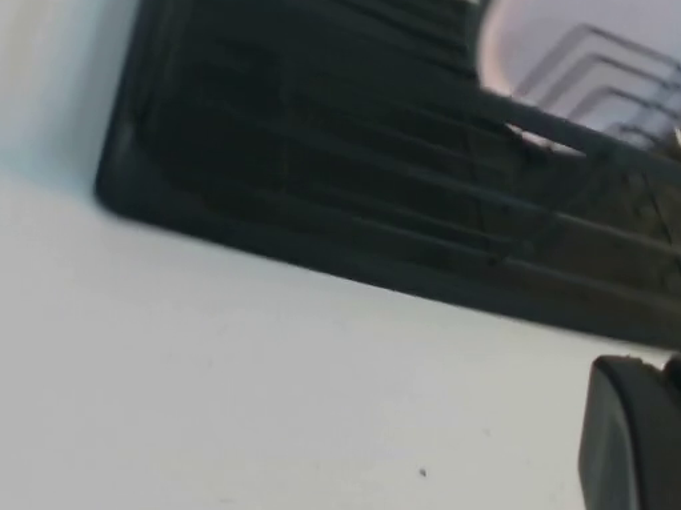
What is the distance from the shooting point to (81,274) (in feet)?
1.21

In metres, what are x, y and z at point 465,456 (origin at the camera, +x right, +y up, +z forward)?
(0.059, -0.095, 0.383)

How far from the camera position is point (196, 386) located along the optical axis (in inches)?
14.08

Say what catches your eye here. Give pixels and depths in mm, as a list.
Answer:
- rack (327, 183): 420 mm
- white table (193, 382): 358 mm

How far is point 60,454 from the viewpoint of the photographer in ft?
1.05

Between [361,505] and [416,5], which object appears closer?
[361,505]

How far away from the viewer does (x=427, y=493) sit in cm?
36.2

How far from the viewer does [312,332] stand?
39.6cm

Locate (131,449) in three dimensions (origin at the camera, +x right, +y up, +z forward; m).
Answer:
(-0.085, -0.079, 0.332)

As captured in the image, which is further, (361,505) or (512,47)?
(512,47)

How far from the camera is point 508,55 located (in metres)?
0.50

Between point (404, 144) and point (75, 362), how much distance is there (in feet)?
0.75

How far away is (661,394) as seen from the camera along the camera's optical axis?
3.90 inches

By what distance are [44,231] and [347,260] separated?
0.480 feet

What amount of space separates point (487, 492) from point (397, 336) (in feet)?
0.28

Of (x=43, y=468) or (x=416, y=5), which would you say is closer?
(x=43, y=468)

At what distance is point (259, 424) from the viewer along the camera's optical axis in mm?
358

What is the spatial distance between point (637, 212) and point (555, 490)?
0.23 meters
